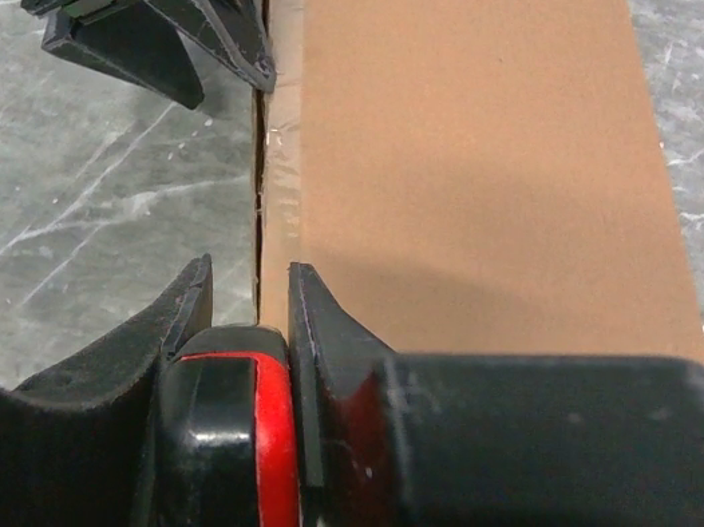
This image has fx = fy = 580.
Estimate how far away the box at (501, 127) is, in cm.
26.8
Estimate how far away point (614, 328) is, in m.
0.238
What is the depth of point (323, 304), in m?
0.110
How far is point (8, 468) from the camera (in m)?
0.044
